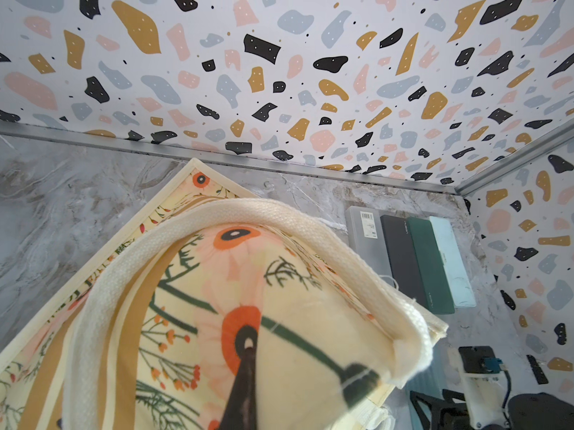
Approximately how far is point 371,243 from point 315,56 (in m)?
0.345

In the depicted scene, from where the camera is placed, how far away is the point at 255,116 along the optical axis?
43.9 centimetres

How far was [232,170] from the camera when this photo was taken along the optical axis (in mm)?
473

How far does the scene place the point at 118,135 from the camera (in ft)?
1.386

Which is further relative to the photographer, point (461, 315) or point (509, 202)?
point (509, 202)

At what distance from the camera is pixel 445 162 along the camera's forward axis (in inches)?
25.77

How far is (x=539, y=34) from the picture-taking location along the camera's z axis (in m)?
0.396

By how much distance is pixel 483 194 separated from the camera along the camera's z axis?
0.753 m

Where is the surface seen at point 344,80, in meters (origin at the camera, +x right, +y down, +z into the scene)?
(0.090, -0.203, 0.407)

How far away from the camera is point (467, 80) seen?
447 mm

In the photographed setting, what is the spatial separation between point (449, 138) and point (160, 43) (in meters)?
0.590

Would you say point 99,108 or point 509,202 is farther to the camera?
point 509,202

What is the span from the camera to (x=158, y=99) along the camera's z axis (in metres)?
0.379

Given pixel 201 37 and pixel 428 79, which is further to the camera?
pixel 428 79

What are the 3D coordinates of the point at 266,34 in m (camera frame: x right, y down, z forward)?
(-0.029, -0.224, 0.328)

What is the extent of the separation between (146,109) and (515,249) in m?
0.908

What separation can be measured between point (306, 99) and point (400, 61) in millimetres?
148

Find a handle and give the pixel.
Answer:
(222, 212)
